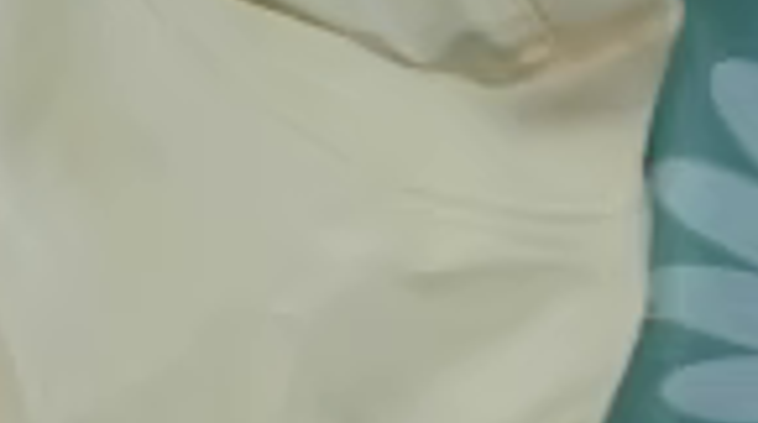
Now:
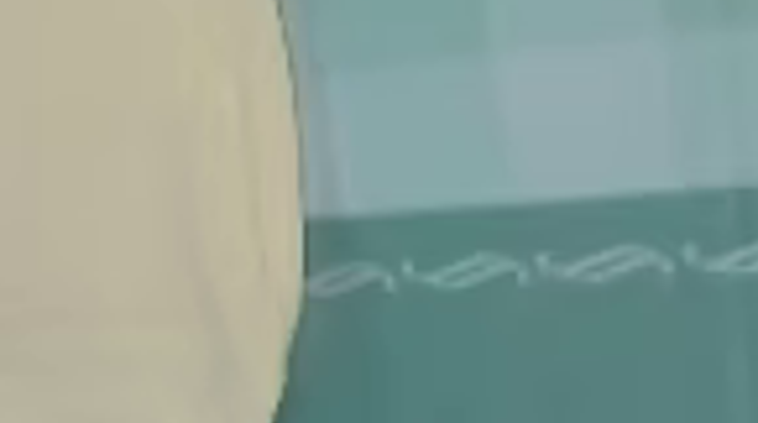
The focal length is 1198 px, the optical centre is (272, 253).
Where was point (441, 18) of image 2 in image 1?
out of view
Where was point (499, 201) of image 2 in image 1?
out of view
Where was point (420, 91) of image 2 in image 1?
out of view
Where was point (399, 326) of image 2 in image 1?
out of view
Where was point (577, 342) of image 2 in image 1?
out of view
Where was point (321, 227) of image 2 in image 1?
out of view
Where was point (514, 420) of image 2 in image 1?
out of view
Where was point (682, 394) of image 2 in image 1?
out of view
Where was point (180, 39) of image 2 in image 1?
out of view
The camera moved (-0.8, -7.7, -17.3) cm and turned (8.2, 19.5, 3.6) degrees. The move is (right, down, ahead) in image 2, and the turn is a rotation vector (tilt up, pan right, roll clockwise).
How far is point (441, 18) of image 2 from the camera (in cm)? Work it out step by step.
Match in image 1: out of view, so can't triangulate
Depth: about 30.8 cm
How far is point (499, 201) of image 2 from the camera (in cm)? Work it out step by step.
Match in image 1: out of view, so can't triangulate
Depth: about 32.1 cm
